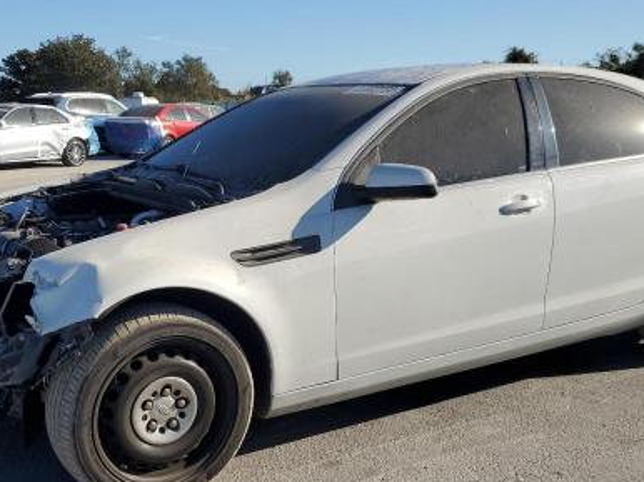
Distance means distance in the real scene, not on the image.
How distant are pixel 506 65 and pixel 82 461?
9.04ft

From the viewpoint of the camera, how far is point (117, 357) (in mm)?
3185

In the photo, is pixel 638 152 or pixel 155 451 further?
pixel 638 152

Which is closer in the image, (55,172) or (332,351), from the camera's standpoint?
(332,351)

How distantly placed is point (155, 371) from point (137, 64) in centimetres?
6322

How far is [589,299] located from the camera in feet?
14.4

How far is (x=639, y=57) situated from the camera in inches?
1764

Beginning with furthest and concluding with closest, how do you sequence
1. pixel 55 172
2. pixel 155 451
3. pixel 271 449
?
pixel 55 172 → pixel 271 449 → pixel 155 451

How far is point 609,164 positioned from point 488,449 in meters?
1.61

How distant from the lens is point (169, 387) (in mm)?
3341

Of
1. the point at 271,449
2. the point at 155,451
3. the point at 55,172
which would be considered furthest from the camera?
the point at 55,172

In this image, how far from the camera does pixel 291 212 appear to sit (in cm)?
353

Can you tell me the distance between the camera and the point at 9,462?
12.5ft

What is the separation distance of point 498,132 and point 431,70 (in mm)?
518

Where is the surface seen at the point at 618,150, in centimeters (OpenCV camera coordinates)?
(154, -47, 452)

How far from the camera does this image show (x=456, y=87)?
414 centimetres

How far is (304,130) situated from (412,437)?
5.01ft

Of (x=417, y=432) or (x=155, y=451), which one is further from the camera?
(x=417, y=432)

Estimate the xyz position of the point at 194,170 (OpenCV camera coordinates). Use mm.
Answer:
(-629, -344, 4317)

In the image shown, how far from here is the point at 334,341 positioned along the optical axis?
3.63 m

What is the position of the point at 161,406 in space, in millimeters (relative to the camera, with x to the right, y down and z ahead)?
(-622, 638, 3334)

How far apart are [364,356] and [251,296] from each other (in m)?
0.62

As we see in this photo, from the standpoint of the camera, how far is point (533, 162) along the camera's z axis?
165 inches
